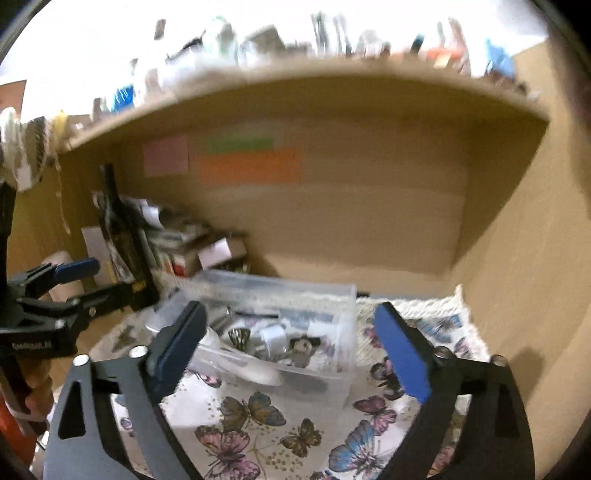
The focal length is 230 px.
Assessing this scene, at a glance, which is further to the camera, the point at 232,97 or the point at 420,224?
the point at 420,224

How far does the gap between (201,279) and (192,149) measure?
0.877ft

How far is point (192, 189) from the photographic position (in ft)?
1.49

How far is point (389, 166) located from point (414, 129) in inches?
3.28

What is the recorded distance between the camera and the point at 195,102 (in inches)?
7.93

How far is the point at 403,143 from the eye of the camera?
1.068 ft

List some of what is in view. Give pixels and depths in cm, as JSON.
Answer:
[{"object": "silver cap", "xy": [273, 338], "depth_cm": 28.3}]

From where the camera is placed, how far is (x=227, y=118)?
35.2cm

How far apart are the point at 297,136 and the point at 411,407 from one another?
17.42 inches

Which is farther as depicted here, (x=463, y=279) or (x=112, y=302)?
(x=463, y=279)

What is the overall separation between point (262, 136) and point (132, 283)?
365 millimetres

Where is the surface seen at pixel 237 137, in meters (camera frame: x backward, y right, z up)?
(-0.389, -0.099, 0.204)

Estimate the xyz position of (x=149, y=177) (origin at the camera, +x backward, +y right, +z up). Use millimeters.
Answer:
(-468, -343, 166)

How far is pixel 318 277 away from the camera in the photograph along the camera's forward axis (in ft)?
1.53

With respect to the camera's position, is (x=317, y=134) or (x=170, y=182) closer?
(x=317, y=134)

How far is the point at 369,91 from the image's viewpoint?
19.2 cm

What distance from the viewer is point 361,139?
343 millimetres

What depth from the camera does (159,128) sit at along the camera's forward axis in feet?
1.05
